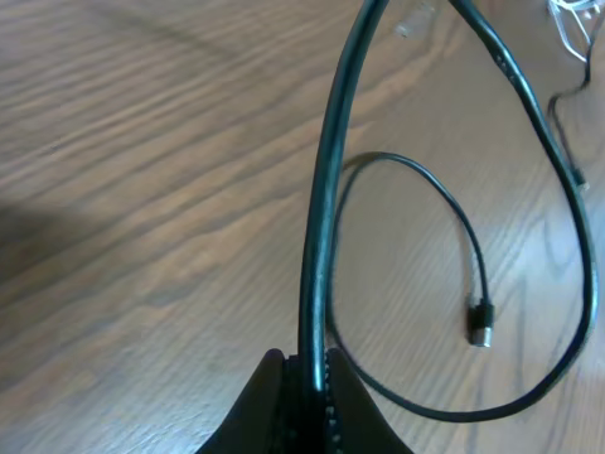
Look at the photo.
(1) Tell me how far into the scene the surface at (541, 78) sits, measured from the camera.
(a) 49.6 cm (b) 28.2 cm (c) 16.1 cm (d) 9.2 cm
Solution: (a) 49.6 cm
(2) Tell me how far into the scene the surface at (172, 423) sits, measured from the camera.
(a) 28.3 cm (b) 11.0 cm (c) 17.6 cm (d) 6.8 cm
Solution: (c) 17.6 cm
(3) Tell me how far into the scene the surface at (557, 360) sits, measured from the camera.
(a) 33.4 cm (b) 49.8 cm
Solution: (a) 33.4 cm
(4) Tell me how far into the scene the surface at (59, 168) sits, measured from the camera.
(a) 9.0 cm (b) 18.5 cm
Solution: (b) 18.5 cm
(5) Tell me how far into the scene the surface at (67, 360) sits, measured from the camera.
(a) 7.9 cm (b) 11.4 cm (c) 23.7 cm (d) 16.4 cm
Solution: (d) 16.4 cm
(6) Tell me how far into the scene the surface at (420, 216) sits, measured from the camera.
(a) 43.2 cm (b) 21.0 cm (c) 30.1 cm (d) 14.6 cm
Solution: (c) 30.1 cm
